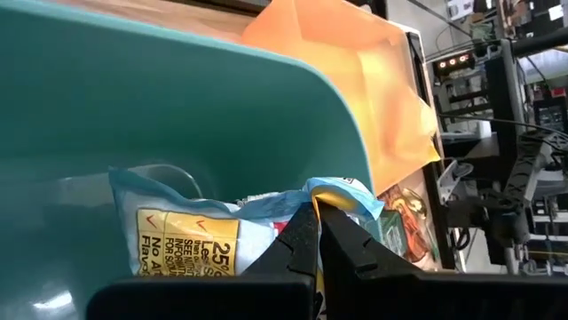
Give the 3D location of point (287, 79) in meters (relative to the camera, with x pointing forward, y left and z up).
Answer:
(0.118, -0.001, 0.034)

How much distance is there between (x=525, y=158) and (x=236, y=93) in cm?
69.7

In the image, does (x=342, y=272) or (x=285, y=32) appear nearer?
(x=342, y=272)

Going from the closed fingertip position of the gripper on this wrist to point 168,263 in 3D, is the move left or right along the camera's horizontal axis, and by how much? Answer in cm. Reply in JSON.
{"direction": "left", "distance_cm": 5.0}

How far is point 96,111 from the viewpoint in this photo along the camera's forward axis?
105 millimetres

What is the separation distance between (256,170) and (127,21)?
0.121 meters

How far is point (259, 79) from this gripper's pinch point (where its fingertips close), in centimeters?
5.6

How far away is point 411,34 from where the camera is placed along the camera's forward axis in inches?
22.00

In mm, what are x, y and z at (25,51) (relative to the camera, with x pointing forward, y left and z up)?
(65, 60, 25)

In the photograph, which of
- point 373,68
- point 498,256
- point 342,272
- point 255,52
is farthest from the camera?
point 498,256

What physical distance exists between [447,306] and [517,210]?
0.588 meters

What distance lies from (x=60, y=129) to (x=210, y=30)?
0.151m

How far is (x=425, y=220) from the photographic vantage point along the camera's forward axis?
549mm

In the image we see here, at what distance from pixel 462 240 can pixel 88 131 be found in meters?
0.701

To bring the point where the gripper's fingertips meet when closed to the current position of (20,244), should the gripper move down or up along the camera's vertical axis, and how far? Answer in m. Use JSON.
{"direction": "down", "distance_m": 0.019}

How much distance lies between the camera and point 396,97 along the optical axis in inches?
17.21

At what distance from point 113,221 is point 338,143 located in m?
0.131

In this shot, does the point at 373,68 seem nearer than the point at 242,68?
No

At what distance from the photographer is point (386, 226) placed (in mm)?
359

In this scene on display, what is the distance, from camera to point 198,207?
0.108m

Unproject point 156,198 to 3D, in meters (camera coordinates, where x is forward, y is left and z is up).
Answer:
(0.108, 0.049, -0.014)

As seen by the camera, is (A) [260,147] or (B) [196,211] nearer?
(B) [196,211]

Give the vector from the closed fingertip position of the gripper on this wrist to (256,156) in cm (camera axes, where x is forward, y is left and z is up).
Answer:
(6.5, 2.8, 2.3)

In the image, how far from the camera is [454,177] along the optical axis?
0.645m

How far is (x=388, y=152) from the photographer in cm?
45.4

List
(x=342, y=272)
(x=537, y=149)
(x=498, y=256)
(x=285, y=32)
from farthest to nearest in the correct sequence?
1. (x=498, y=256)
2. (x=537, y=149)
3. (x=285, y=32)
4. (x=342, y=272)

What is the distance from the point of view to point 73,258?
0.144 metres
